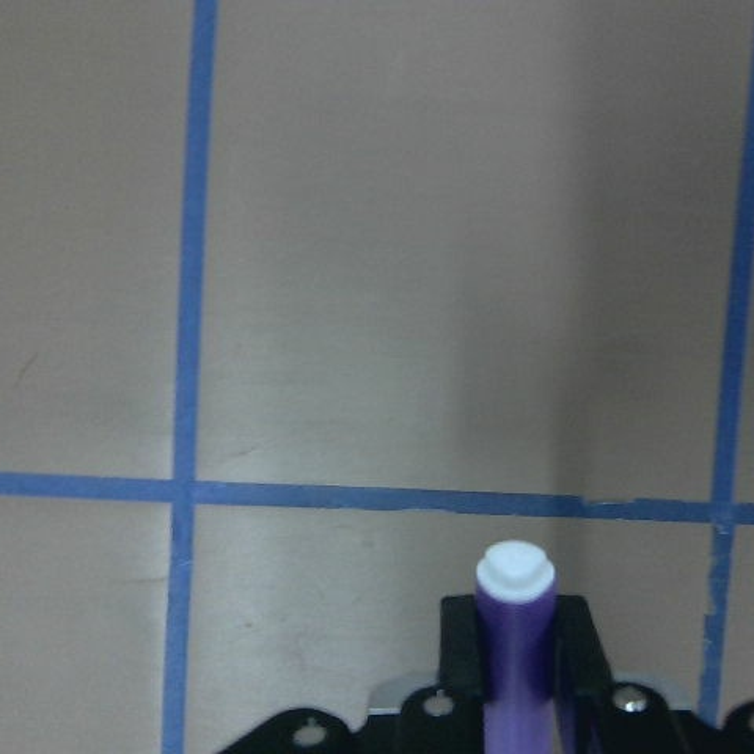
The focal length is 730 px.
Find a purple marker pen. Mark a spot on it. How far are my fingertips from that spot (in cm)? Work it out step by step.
Where the fingertips would meet: at (513, 641), depth ≈ 16.0 cm
Purple marker pen: at (517, 581), depth ≈ 13.9 cm
Forward = object depth − fingertip depth = 13.9 − 16.0 = -2.1 cm
Right of the fingertips ≈ -0.1 cm
Down from the fingertips ≈ -1.9 cm
Straight-line distance = √(forward² + right² + down²) = √((-2.1)² + (-0.1)² + (-1.9)²) = 2.8 cm
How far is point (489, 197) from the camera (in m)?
0.317
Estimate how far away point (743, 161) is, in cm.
31.9
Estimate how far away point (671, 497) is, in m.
0.326
